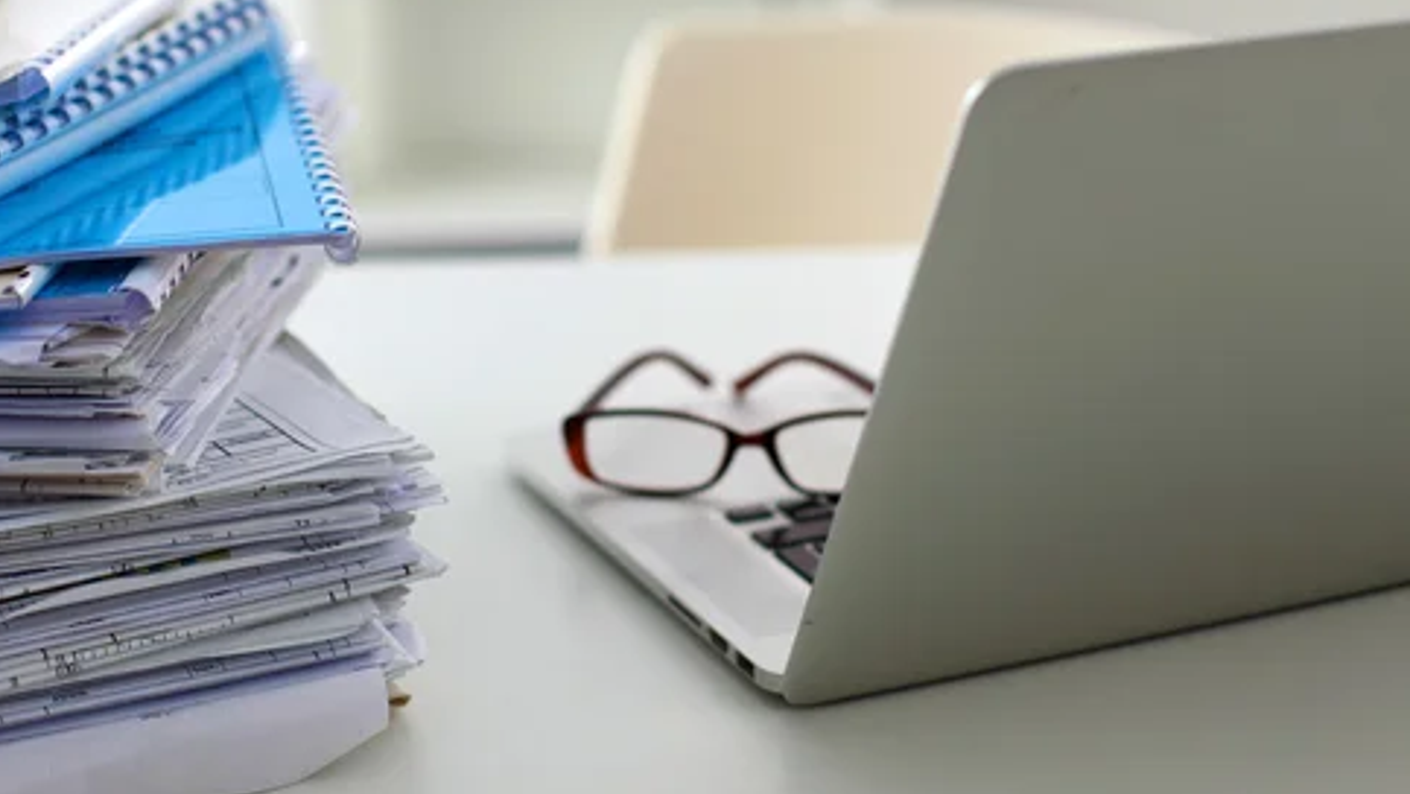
Between the eyeglasses at (707,439) and the spiral notebook at (156,188), what's the distance?
(A) 0.08 meters
(B) 0.04 meters
(C) 0.34 meters
(D) 0.16 meters
Answer: C
Quick one: depth of the spiral notebook at (156,188)?
(A) 1.27 meters
(B) 1.84 meters
Answer: A
how far the chair backrest at (807,121) from the glasses lens at (652,451)
(A) 1.02 meters
(B) 0.47 meters
Answer: A
Let me know the depth of the eyeglasses.
(A) 3.05 meters
(B) 6.16 meters
(C) 1.51 meters
Answer: C
